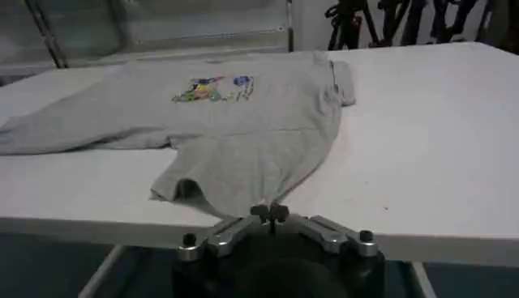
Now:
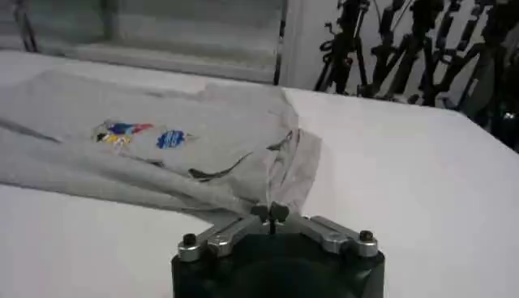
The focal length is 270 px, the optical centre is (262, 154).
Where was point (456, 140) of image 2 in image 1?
[477, 64]
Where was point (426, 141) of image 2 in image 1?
[448, 70]
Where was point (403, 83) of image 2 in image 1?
[414, 34]
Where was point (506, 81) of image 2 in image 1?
out of view
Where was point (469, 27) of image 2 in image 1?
out of view
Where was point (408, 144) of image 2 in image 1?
[431, 75]
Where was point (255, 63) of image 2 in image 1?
[266, 42]
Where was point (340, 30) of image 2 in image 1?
out of view
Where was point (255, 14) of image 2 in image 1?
out of view
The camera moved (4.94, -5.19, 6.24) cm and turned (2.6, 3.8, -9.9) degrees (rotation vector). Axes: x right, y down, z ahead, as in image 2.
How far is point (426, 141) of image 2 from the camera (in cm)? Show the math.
In image 1: (448, 70)
Lens distortion: small
Without the rotation = (448, 70) rotated by (-2.6, -3.8, 9.9) degrees = (431, 116)
Disparity in y = 116 - 141 = -25 px
Pixels from centre = 116 - 154 = -38 px
Depth = (focal length * move down - pixels from centre * move ahead) / disparity = (270 * (-5.19) - (-38) * 6.24) / (-25) = (-1401.3 - (-237.12)) / (-25) = -1164.18 / (-25) = 46.6 cm
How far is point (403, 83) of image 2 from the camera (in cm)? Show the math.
In image 1: (414, 34)
Lens distortion: small
Without the rotation = (414, 34) rotated by (-2.6, -3.8, 9.9) degrees = (405, 77)
Disparity in y = 77 - 83 = -6 px, too small to triangulate
Estimated depth ≈ 109.5 cm
